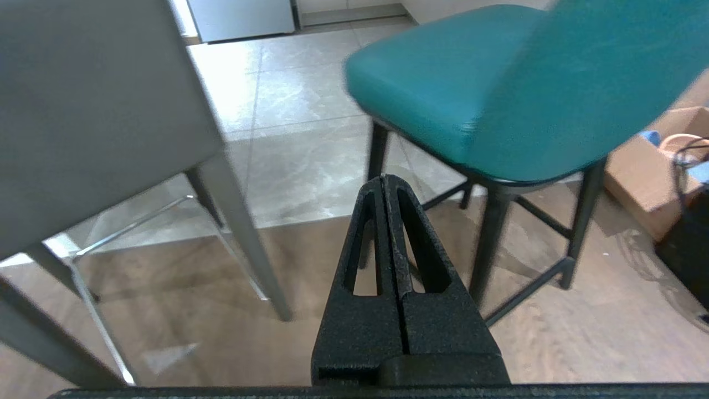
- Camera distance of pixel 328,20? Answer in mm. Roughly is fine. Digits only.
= 2445
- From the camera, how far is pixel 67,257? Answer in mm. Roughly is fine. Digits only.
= 1136
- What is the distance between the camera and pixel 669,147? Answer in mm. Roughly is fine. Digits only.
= 1069
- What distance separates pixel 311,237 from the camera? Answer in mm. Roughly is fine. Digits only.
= 1124
